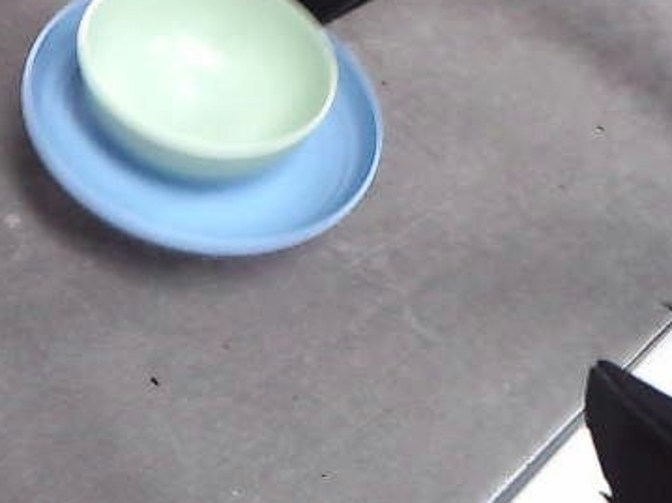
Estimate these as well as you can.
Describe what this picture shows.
A pale green bowl sits on a blue plate on a grey surface, with black parts, likely of a gripper, at the edges.
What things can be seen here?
A bowl, a plate, a grey surface and black gripper parts
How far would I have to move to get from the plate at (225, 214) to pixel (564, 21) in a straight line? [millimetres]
It's about 393 millimeters.
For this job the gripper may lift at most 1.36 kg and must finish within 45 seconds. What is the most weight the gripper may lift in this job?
The gripper may lift at most 1.36 kg.
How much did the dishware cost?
Can't tell from the photo
